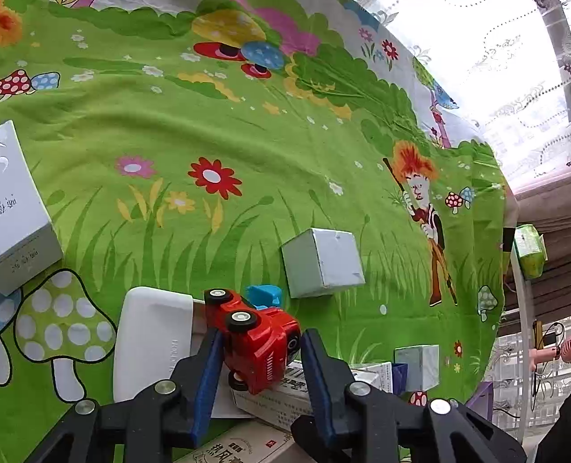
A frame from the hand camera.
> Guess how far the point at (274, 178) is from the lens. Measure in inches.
9.0
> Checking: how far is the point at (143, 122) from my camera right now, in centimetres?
17.4
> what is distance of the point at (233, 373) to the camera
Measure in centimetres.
11.1
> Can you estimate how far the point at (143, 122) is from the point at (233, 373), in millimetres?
179
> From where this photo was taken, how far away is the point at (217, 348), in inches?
3.9
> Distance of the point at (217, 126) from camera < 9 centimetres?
No
